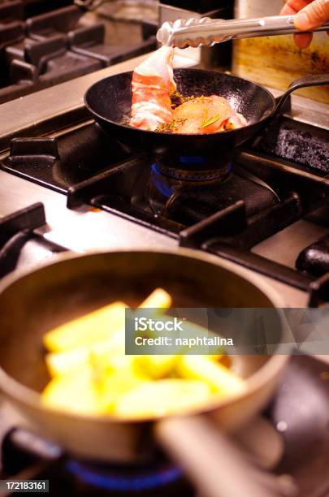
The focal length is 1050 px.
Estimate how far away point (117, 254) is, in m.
0.970
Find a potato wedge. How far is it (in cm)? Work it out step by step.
Position in the image: (162, 398)
Endpoints: (114, 408), (209, 390)
Size in pixels = sqrt((209 - 114)^2 + (408 - 390)^2) = 97 px
Real size: about 7.6 cm
Depth = focal length * real size / size in pixels = 1050 * 7.6 / 97 = 82.3 cm
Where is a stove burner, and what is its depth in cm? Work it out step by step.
Position in the image: (125, 477)
Endpoints: (67, 469), (180, 478)
Size in pixels = sqrt((180 - 67)^2 + (478 - 469)^2) = 113 px
Real size: about 9.2 cm
Depth = focal length * real size / size in pixels = 1050 * 9.2 / 113 = 85.5 cm
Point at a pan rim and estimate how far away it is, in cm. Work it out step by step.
Position in the image: (181, 135)
Endpoints: (85, 105), (275, 105)
Size in pixels = 275 - 85 = 190 px
Real size: about 24.2 cm
Depth = focal length * real size / size in pixels = 1050 * 24.2 / 190 = 133.7 cm
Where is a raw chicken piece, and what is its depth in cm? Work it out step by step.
Position in the image: (153, 90)
Endpoints: (145, 129), (161, 47)
Size in pixels = sqrt((161 - 145)^2 + (129 - 47)^2) = 84 px
Real size: about 11.2 cm
Depth = focal length * real size / size in pixels = 1050 * 11.2 / 84 = 140.0 cm
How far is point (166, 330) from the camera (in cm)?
93.7
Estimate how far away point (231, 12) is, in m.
1.734
